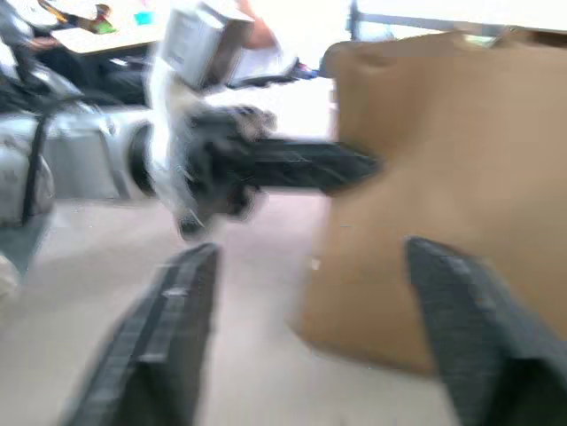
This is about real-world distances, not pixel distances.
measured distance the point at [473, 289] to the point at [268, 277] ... 0.163 m.
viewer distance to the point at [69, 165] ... 0.222 m.
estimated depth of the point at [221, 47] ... 0.184 m.
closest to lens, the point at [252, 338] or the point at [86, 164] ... The point at [252, 338].
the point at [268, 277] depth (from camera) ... 0.224 m.
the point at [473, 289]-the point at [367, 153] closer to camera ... The point at [473, 289].
